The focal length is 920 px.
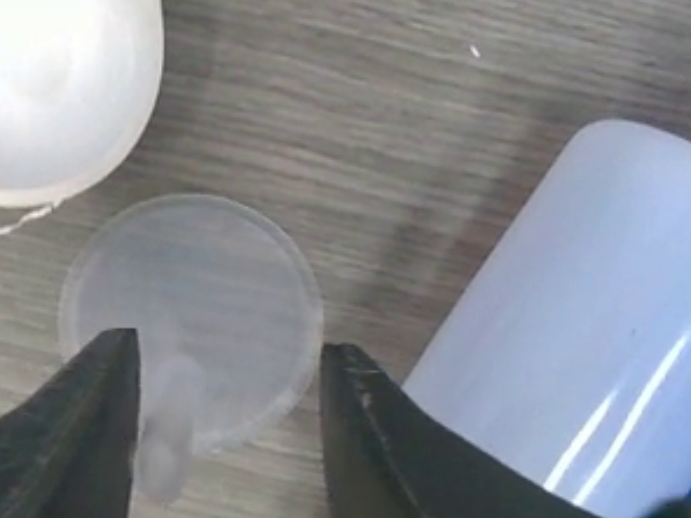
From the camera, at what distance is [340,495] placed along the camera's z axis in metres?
0.103

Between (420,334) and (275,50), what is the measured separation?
7.7 cm

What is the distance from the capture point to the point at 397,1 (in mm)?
219

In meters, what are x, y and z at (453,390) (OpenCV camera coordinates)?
(0.021, 0.027, 0.189)

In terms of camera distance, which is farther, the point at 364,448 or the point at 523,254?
the point at 523,254

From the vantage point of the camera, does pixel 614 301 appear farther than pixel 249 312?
No

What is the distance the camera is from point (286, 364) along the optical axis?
0.227m

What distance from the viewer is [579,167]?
0.191 m

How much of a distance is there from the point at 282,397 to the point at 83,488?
13.9 cm

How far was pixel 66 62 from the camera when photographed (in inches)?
7.76

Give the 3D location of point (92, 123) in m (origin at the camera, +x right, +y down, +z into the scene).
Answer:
(-0.056, -0.030, 0.197)

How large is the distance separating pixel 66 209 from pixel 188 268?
0.108 feet

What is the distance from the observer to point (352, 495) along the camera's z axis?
0.095 metres

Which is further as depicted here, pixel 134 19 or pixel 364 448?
pixel 134 19

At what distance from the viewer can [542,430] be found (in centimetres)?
18.3

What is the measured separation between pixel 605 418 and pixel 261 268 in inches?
3.40

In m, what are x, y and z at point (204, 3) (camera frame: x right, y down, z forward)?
(-0.033, -0.060, 0.214)

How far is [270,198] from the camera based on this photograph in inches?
8.72

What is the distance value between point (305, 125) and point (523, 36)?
56 millimetres

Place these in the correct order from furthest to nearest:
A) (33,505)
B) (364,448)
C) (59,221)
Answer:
(59,221) > (364,448) > (33,505)

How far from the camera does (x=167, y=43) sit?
0.214 m

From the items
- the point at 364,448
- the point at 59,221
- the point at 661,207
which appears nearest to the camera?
the point at 364,448
